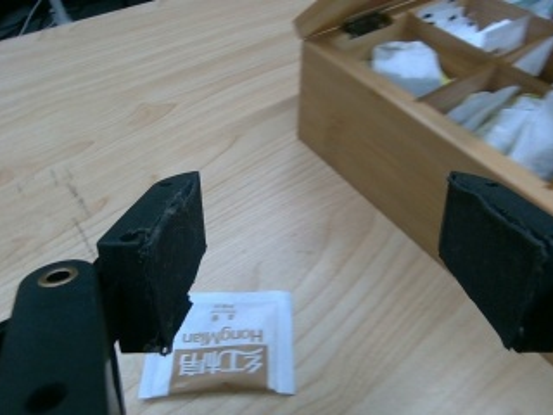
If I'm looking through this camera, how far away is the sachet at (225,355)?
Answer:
17.7 centimetres
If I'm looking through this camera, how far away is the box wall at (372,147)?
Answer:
20.9 centimetres
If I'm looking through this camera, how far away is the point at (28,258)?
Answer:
21.4 centimetres
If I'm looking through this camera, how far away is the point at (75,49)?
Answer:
35.2 centimetres
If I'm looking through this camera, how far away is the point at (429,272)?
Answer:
20.1 centimetres
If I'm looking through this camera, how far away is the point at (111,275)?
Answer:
6.9 centimetres
